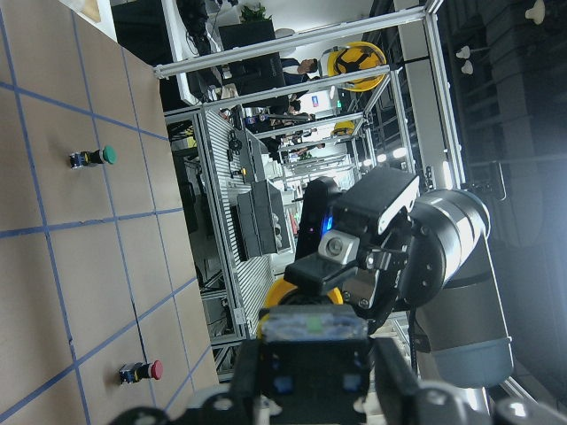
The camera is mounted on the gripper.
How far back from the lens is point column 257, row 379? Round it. About 12 cm.
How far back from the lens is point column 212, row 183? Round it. About 201 cm.
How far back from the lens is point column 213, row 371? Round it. About 142 cm.
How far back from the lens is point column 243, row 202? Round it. About 228 cm.
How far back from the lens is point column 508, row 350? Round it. About 40 cm.
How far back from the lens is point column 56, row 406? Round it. About 64 cm.
